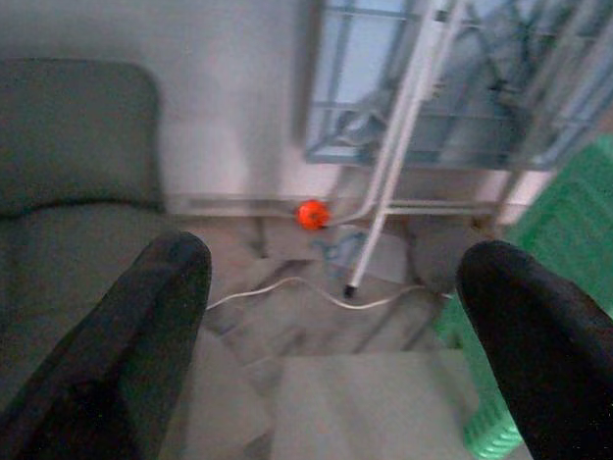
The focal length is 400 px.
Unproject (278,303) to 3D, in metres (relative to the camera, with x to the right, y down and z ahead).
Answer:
(-0.075, 0.194, 1.053)

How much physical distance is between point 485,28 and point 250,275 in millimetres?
818

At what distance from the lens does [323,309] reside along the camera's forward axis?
105.4 cm

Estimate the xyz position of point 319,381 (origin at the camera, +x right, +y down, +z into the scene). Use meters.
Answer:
(0.029, 0.347, 0.916)

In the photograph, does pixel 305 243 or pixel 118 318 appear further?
pixel 305 243

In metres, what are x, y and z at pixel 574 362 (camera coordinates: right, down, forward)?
(0.042, 0.021, 0.063)

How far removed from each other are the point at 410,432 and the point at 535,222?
50.6cm

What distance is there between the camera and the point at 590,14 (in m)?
0.821

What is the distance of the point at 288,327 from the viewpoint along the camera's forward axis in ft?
3.304

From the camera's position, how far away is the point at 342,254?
120.3 cm

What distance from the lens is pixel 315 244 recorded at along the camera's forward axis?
1224 mm

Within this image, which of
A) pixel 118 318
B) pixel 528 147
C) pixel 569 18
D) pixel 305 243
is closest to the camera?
pixel 118 318

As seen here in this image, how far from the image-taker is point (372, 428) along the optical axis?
0.855 m

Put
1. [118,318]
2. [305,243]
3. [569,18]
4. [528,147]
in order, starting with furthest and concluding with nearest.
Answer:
[305,243] → [528,147] → [569,18] → [118,318]

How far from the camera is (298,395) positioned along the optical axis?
89.0 cm

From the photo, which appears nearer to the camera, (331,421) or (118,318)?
(118,318)

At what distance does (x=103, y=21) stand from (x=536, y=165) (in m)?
1.180

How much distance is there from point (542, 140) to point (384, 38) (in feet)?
1.721

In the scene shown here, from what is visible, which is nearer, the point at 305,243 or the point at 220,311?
the point at 220,311

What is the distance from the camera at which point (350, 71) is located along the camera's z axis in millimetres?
889

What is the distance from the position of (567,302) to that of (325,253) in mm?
1133

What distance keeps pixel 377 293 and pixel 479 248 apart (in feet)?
3.422

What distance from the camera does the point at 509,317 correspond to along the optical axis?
0.262 feet
